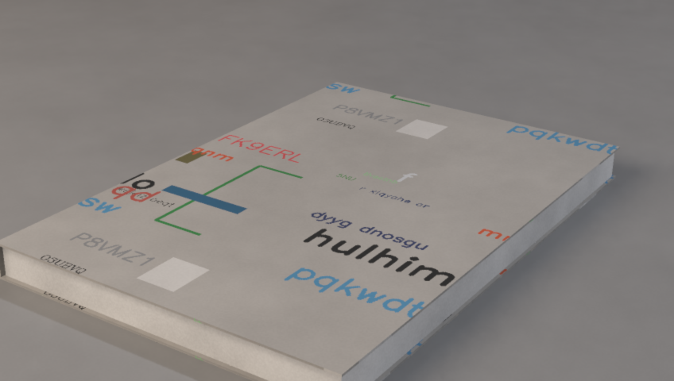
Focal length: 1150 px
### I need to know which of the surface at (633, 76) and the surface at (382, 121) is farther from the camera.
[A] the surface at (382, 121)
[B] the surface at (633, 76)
B

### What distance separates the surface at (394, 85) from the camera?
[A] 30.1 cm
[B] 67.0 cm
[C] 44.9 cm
B

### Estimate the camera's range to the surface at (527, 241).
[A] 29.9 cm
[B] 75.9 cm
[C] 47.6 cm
C

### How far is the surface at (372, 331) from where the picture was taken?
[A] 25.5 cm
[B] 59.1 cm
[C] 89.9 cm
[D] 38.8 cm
D

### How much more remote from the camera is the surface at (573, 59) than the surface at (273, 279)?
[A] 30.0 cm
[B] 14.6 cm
A

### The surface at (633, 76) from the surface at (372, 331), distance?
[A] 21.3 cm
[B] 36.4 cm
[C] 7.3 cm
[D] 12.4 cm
B

